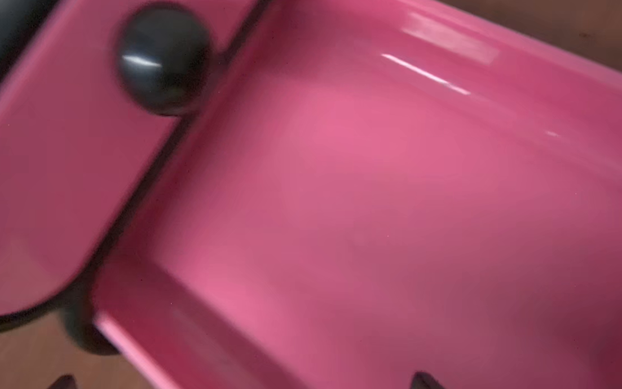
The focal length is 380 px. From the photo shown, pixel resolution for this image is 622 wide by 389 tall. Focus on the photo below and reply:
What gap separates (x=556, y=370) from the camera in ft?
0.51

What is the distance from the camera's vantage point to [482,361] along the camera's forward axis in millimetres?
160

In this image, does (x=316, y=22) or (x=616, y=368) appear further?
(x=316, y=22)

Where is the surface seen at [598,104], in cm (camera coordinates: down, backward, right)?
(-2.9, -14.6, 9.3)

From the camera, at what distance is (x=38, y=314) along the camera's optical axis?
11.1 centimetres

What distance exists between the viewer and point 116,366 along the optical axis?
241mm

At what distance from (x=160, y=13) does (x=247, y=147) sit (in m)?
0.09

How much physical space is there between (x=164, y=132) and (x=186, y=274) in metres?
0.07

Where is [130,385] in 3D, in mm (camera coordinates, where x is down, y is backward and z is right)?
(116, -233, -118)

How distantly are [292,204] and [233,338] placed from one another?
0.204 ft

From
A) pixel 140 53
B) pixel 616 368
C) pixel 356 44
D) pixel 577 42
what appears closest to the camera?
pixel 140 53

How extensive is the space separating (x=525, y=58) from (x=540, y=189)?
0.168 feet

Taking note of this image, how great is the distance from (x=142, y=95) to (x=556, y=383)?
0.17 metres

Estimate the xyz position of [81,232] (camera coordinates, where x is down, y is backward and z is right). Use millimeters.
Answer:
(12, -113, -75)

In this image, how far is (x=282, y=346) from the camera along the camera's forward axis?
0.17 metres

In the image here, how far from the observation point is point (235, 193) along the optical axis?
0.18 metres

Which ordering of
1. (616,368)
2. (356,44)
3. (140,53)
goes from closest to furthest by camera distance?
(140,53)
(616,368)
(356,44)

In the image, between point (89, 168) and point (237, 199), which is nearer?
point (89, 168)

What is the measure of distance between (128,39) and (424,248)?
0.14 m

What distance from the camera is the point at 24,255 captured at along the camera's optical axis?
100 millimetres

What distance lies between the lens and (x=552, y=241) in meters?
0.17

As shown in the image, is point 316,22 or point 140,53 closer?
point 140,53

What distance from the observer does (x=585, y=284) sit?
160 mm
